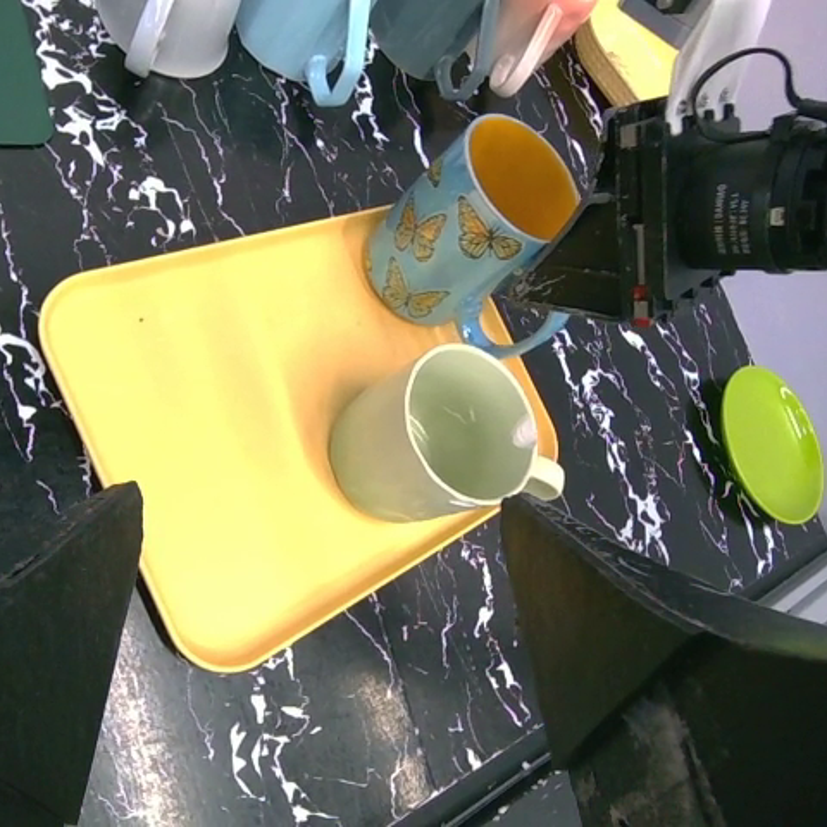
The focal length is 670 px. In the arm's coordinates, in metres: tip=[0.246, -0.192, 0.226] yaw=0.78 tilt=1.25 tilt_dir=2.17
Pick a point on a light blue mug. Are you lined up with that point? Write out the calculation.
Light blue mug: at (298, 38)
Spot straight below the gripper: (115, 587)
Error right in the image ≈ 0.068 m
Error up in the image ≈ 0.355 m
Image right, in the arm's axes = (cos(yaw), sin(yaw)) = (cos(0.78), sin(0.78)) = (0.711, 0.703)
Image up, in the arm's axes = (-sin(yaw), cos(yaw)) = (-0.703, 0.711)
Move = error right × image right + error up × image up = 0.068 × (0.711, 0.703) + 0.355 × (-0.703, 0.711) = (-0.201, 0.300) m
Target = tip + move = (0.246, -0.192) + (-0.201, 0.300) = (0.045, 0.108) m
Distance to move = √((-0.201)² + 0.300²) = 0.361 m
Lined up (within 0.02 m)? 0.361 ≥ 0.02, so no
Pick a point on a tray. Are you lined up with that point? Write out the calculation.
Tray: at (205, 362)
Spot straight below the gripper: (115, 587)
Error right in the image ≈ 0.035 m
Error up in the image ≈ 0.126 m
Image right, in the arm's axes = (cos(yaw), sin(yaw)) = (cos(0.78), sin(0.78)) = (0.711, 0.703)
Image up, in the arm's axes = (-sin(yaw), cos(yaw)) = (-0.703, 0.711)
Move = error right × image right + error up × image up = 0.035 × (0.711, 0.703) + 0.126 × (-0.703, 0.711) = (-0.064, 0.114) m
Target = tip + move = (0.246, -0.192) + (-0.064, 0.114) = (0.182, -0.078) m
Distance to move = √((-0.064)² + 0.114²) = 0.131 m
Lined up (within 0.02 m)? 0.131 ≥ 0.02, so no
